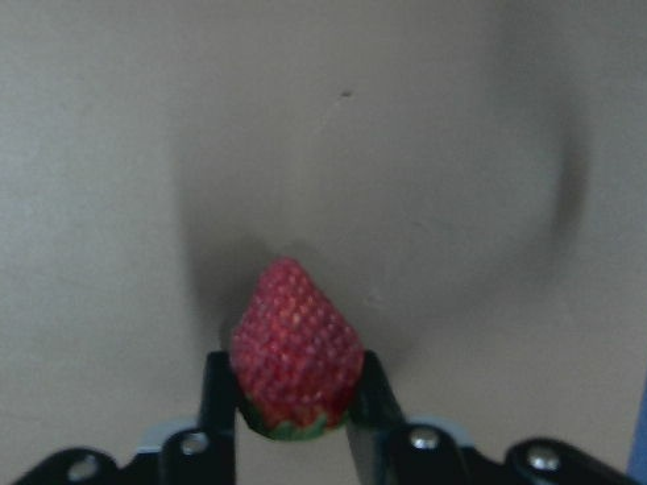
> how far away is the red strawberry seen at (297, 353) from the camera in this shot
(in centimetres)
13.1cm
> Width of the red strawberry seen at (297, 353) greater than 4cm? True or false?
False
